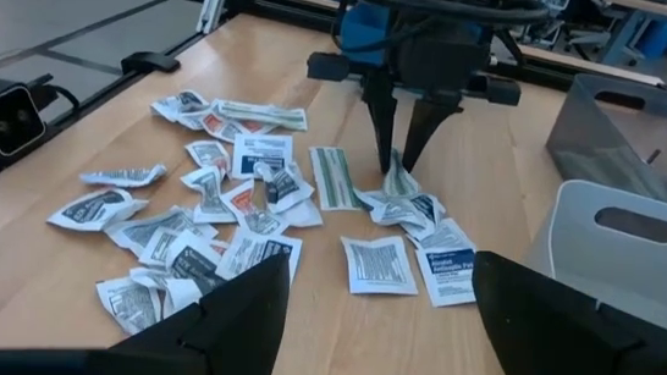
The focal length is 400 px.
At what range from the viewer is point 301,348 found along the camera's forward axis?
23.0 cm

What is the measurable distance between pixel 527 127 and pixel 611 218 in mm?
236

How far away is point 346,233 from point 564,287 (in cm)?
23.1

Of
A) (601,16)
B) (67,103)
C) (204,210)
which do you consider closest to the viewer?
(204,210)

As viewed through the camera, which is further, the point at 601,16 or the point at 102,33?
the point at 601,16

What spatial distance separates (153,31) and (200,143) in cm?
245.8

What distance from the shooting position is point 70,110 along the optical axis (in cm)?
37.4

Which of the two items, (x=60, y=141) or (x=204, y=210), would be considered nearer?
(x=204, y=210)

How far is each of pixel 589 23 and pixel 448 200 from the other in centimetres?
380.3

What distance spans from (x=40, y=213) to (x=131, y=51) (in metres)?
2.232

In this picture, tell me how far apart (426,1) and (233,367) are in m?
0.255

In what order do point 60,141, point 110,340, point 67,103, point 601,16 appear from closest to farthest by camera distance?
point 110,340
point 60,141
point 67,103
point 601,16

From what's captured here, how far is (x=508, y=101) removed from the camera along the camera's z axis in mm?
342

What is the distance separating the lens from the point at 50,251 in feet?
0.839

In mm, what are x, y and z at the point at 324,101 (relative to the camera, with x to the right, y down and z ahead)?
(-10, -98, 461)

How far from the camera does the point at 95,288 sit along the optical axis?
9.44 inches

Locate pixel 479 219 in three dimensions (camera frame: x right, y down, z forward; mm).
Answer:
(128, 28, 343)

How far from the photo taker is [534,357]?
7.6 centimetres

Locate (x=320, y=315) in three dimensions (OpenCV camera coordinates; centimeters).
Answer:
(-0.8, 8.1, 24.9)

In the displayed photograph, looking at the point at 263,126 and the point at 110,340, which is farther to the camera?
the point at 263,126

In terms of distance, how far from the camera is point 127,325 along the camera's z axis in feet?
0.730

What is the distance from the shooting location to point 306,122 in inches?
16.45

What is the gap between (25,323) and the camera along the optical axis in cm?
21.8
